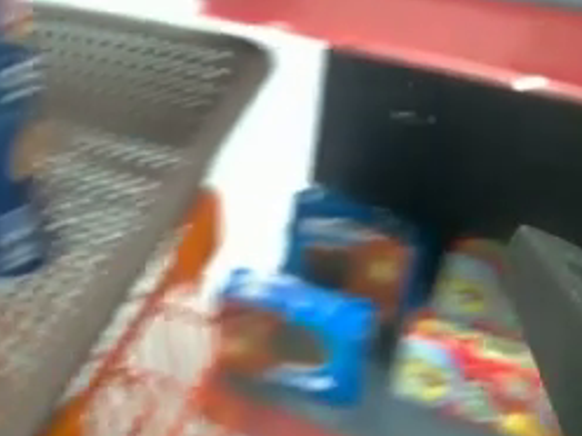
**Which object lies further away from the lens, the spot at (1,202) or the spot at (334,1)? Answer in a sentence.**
The spot at (334,1) is more distant.

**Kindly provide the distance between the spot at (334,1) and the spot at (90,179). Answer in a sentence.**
That's roughly 184 millimetres.

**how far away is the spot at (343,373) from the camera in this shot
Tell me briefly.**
680 millimetres, roughly.

